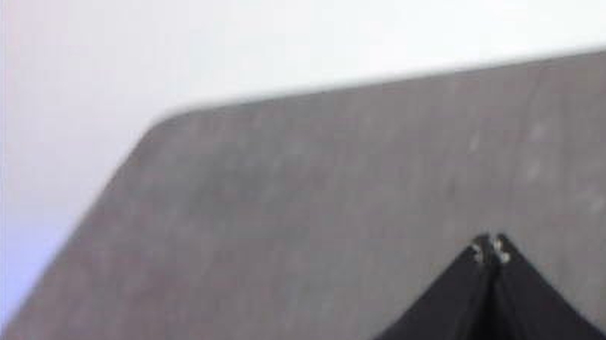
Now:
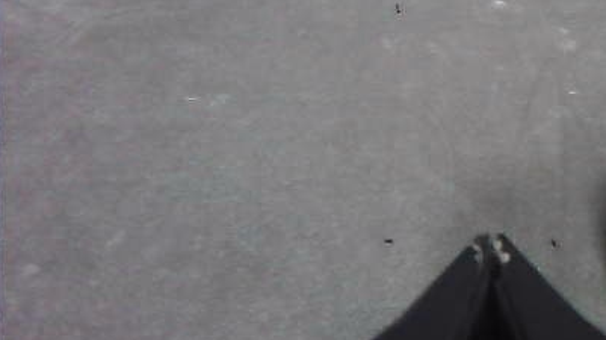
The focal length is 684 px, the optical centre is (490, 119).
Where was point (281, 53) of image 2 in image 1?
[363, 253]
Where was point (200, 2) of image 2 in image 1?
[292, 211]
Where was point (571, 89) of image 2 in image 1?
[598, 255]
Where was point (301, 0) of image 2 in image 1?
[371, 196]
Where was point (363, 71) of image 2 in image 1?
[429, 262]
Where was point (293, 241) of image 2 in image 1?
out of view
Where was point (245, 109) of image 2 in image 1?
[343, 314]
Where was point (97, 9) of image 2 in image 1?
[216, 232]
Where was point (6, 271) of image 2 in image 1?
out of view
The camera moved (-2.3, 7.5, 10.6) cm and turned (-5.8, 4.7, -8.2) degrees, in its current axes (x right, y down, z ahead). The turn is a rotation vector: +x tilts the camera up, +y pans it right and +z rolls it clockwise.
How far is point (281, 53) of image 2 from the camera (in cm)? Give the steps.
In image 1: (363, 253)
Lens distortion: small
With the camera's turn undone = (363, 253) rotated by (5.8, -4.7, 8.2) degrees = (293, 161)
Disparity in y = 161 - 53 = 108 px
Pixels from centre = 161 - 119 = 42 px
Depth = (focal length * move down - pixels from centre * move ahead) / disparity = (684 * 7.5 - 42 * 10.6) / 108 = (5130 - 445.2) / 108 = 4684.8 / 108 = 43.4 cm
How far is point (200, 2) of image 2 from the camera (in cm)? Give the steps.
In image 1: (292, 211)
Lens distortion: small
With the camera's turn undone = (292, 211) rotated by (5.8, -4.7, 8.2) degrees = (225, 109)
Disparity in y = 109 - 2 = 107 px
Pixels from centre = 109 - 119 = -10 px
Depth = (focal length * move down - pixels from centre * move ahead) / disparity = (684 * 7.5 - (-10) * 10.6) / 107 = (5130 - (-106)) / 107 = 5236 / 107 = 48.9 cm
